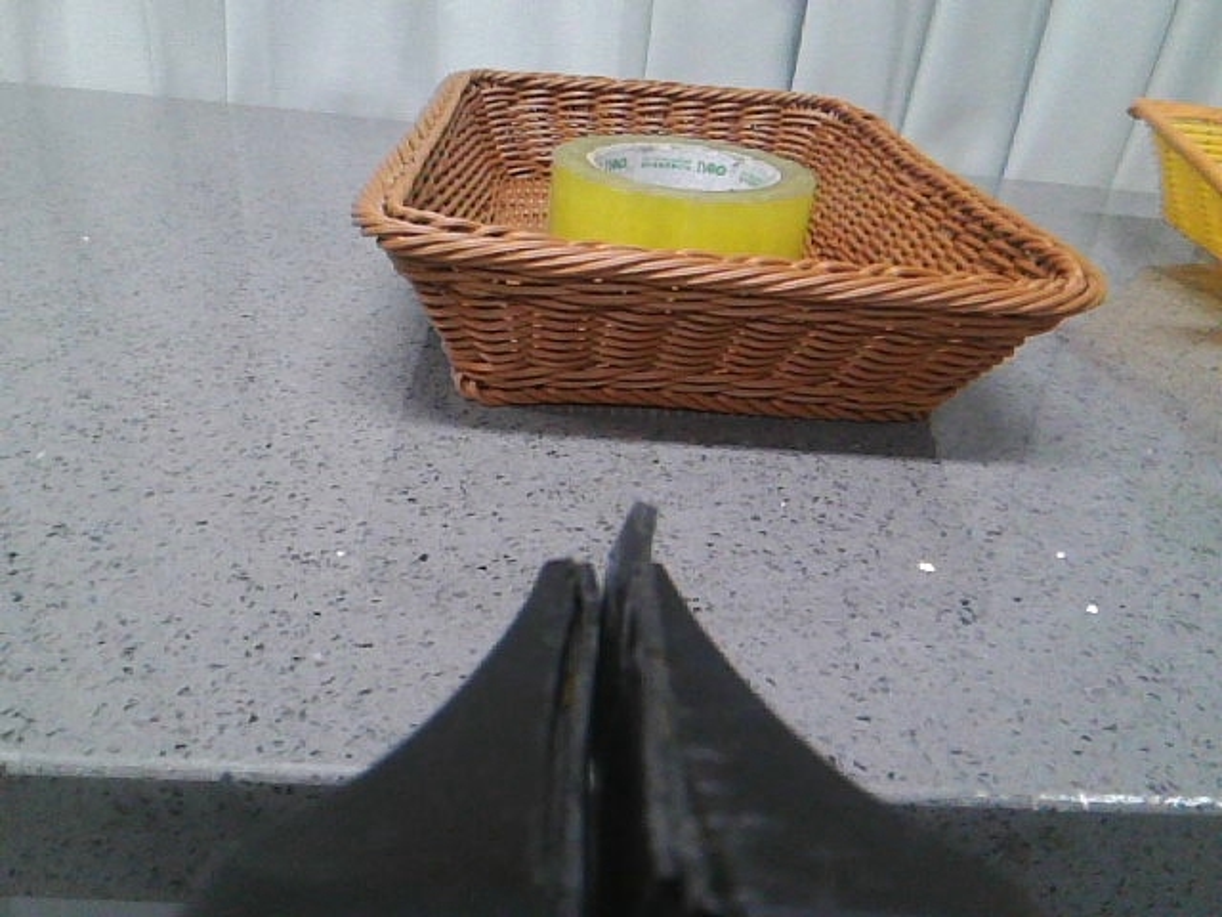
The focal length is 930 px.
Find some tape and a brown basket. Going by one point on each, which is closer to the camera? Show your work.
Tape: pixel (634, 190), depth ≈ 35.1 cm
Brown basket: pixel (923, 281), depth ≈ 27.8 cm
Depths: 27.8 < 35.1
Closer: brown basket
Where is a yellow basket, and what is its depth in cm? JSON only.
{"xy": [1190, 186], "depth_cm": 54.7}
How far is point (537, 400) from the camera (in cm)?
32.1
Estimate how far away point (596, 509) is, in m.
0.27
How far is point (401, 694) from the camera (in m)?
0.20
